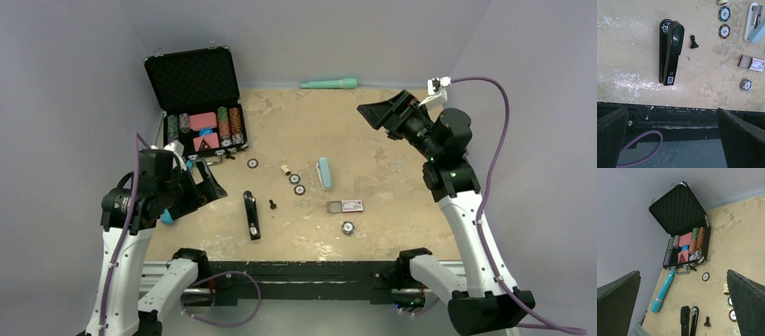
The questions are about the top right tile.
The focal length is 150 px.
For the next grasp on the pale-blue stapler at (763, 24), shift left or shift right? right
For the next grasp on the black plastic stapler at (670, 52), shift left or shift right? left
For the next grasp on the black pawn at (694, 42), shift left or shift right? right
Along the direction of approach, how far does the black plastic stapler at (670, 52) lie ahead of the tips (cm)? 18.0 centimetres
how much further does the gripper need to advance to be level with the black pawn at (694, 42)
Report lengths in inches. 10.0 inches
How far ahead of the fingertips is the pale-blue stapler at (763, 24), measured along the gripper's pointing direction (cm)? 30.3 centimetres
